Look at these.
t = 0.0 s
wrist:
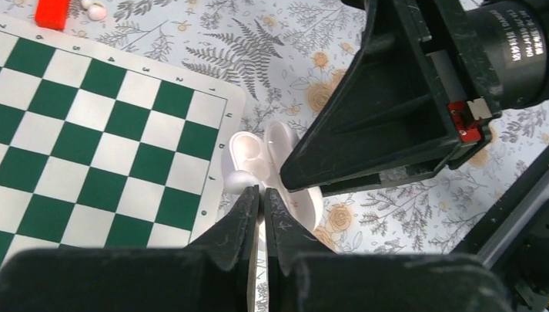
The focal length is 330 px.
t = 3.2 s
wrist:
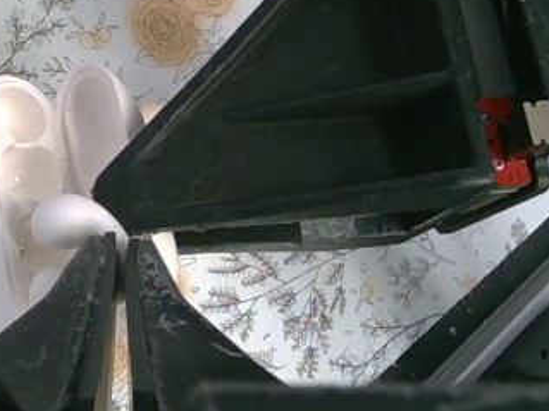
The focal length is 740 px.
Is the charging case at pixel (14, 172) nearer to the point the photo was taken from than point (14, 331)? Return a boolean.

false

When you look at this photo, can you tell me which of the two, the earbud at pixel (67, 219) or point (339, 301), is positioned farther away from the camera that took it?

point (339, 301)

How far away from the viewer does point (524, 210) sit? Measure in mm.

Roughly 562 mm.

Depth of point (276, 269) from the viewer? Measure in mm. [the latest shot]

Close to 421 mm.

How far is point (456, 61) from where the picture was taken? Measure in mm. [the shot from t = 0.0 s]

Roughly 152 mm from the viewpoint.

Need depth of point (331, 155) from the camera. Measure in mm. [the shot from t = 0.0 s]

Looks like 163 mm.

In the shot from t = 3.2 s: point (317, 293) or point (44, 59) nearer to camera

That would be point (44, 59).

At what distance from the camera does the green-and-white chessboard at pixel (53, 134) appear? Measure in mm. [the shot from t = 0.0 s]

Depth: 314 mm.

